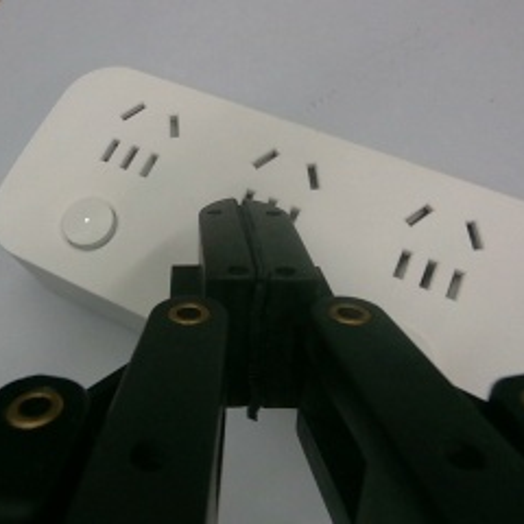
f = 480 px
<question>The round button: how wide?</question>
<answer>0.5 in</answer>
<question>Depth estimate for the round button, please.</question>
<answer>5.2 in</answer>
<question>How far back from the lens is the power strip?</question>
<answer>4.5 in</answer>
